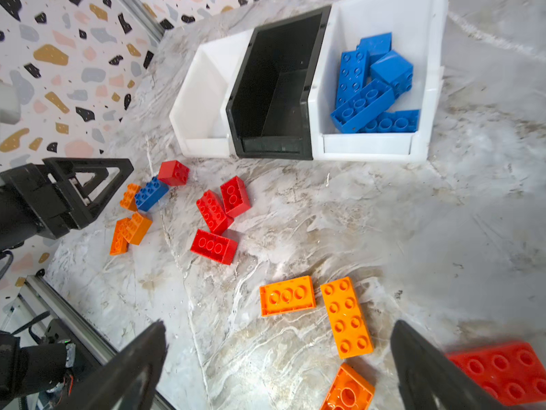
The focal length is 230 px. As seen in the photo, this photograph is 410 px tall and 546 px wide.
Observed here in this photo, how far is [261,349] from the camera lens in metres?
0.27

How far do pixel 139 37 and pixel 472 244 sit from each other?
0.93 m

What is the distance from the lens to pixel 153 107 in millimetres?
582

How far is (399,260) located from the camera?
0.23m

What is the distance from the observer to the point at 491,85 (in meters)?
0.24

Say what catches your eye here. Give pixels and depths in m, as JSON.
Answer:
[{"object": "square red lego", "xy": [173, 173], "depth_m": 0.404}]

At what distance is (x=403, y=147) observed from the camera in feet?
0.75

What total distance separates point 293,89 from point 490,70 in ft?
0.81

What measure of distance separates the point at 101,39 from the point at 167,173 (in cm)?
51.0

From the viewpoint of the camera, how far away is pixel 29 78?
0.54m

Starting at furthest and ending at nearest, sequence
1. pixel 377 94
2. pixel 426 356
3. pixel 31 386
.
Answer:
pixel 31 386 > pixel 377 94 > pixel 426 356

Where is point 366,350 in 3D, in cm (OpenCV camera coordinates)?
(8.5, 12.3, 20.5)

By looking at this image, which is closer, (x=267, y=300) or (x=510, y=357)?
(x=510, y=357)

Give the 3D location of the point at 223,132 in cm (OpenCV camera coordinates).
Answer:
(-9.1, -12.5, 42.4)

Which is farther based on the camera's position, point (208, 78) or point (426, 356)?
point (208, 78)

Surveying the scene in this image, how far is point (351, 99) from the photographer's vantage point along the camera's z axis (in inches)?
10.64

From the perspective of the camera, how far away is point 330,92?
284mm

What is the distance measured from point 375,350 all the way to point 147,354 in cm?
21.3
